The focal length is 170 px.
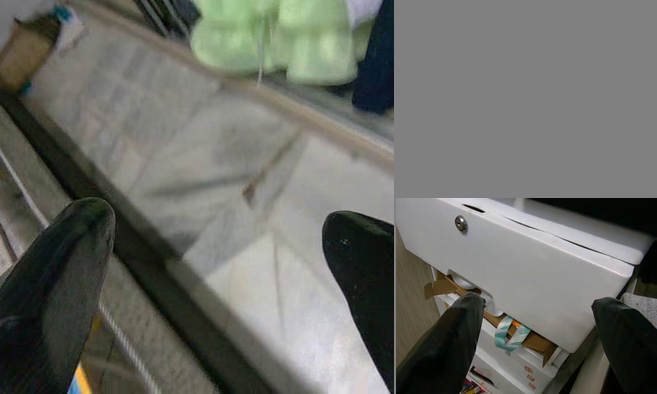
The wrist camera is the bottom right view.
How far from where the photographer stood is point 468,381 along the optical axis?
26.41 inches

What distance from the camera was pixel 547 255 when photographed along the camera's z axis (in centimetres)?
17.2

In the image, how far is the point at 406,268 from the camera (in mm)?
396

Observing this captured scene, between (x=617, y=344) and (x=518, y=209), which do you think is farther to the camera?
(x=518, y=209)

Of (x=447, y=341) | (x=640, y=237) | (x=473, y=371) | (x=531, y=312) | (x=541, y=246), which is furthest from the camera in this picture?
(x=473, y=371)

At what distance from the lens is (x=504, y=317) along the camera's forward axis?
32.2 centimetres

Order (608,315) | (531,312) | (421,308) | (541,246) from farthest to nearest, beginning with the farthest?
(421,308), (531,312), (541,246), (608,315)

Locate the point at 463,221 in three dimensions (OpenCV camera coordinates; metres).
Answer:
(-0.078, -0.092, 0.208)

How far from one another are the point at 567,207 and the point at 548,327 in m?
0.150

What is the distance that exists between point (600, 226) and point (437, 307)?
1.687ft

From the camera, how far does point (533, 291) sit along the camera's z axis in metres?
0.209

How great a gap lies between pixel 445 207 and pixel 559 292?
0.604 ft

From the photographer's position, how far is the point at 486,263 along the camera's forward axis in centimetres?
23.1

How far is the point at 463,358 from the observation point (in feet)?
0.229

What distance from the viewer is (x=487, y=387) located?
0.631 m

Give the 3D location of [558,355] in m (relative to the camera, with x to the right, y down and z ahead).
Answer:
(0.063, 0.118, 0.323)

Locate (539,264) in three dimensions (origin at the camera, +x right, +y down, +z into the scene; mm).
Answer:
(15, -33, 183)

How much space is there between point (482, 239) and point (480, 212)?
0.107 ft

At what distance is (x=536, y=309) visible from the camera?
22.5 centimetres

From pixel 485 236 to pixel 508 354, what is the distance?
0.936 ft

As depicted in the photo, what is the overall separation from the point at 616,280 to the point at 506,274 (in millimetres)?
129

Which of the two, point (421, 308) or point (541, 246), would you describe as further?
point (421, 308)

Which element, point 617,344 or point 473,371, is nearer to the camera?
point 617,344
